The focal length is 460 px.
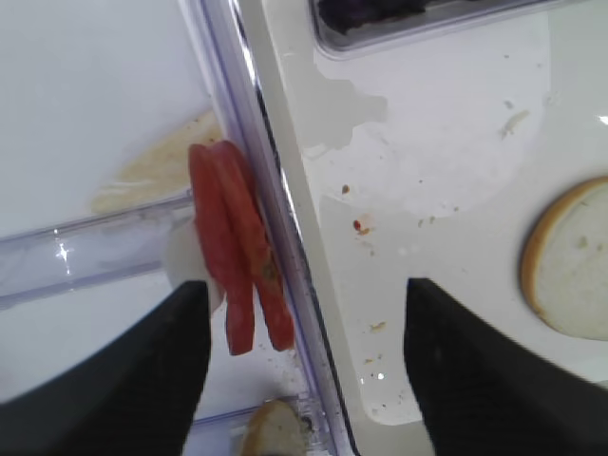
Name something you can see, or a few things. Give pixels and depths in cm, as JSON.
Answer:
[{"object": "tomato slices", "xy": [237, 256], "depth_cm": 18.5}]

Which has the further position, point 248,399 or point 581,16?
point 248,399

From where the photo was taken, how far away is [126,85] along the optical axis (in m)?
0.203

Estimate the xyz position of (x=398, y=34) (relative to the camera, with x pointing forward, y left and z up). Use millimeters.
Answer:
(199, -40, 73)

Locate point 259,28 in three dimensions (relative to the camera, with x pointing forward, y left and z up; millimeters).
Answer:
(195, 19, 74)

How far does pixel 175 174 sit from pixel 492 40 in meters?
0.153

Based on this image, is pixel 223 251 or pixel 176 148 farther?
pixel 176 148

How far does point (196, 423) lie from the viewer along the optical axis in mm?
274

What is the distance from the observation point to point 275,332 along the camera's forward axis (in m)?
0.186

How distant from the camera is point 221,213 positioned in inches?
7.10

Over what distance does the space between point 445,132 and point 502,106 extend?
27 mm

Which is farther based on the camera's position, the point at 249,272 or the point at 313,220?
the point at 313,220

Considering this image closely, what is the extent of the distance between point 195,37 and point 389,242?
0.433ft

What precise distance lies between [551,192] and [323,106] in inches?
4.67

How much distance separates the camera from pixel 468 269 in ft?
0.794

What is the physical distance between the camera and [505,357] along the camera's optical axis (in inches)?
3.11

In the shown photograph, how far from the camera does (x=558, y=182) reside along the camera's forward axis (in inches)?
8.87

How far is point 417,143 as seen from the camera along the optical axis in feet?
0.710
